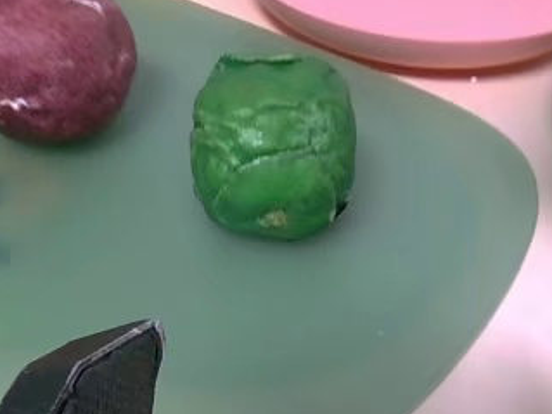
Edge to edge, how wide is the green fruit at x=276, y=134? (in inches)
1.9 in

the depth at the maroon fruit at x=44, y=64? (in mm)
218 mm

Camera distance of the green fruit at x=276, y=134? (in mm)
194 mm

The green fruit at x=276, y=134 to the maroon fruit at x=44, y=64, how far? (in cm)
8.5 cm

